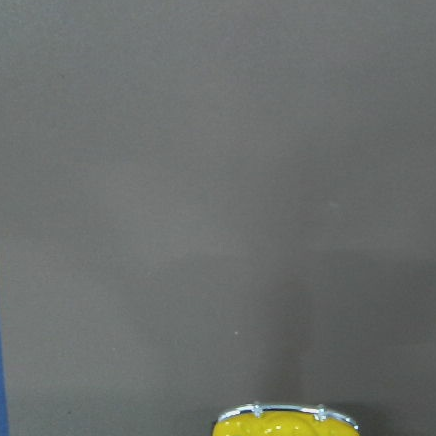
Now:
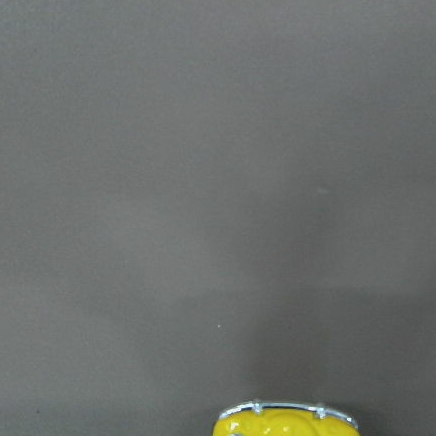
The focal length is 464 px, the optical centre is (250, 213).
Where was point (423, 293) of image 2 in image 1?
[430, 301]
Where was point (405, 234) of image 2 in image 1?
[413, 245]
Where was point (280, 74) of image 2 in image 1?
[292, 94]
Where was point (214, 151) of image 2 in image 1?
[230, 168]
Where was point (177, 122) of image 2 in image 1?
[195, 141]
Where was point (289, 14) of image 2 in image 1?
[300, 37]
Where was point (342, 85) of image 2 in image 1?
[351, 104]
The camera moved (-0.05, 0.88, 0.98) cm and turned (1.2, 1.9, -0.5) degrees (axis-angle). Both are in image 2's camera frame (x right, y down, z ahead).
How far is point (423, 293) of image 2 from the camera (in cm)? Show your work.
Same point in image 1: (430, 301)
Lens distortion: small
Without the rotation = (430, 301) rotated by (-1.2, -1.9, 0.5) degrees = (412, 311)
Shift in y = 311 − 293 = 18 px
Pixels from centre = 311 − 213 = 98 px
Depth = (focal length × move down − pixels from centre × move ahead) / shift = (464 × 0.88 − 98 × 0.98) / 18 = (408.32 − 96.04) / 18 = 312.28 / 18 = 17.3 cm
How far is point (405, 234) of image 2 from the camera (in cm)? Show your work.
Same point in image 1: (413, 245)
Lens distortion: small
Without the rotation = (413, 245) rotated by (-1.2, -1.9, 0.5) degrees = (396, 256)
Shift in y = 256 − 234 = 22 px
Pixels from centre = 256 − 213 = 43 px
Depth = (focal length × move down − pixels from centre × move ahead) / shift = (464 × 0.88 − 43 × 0.98) / 22 = (408.32 − 42.14) / 22 = 366.18 / 22 = 16.6 cm
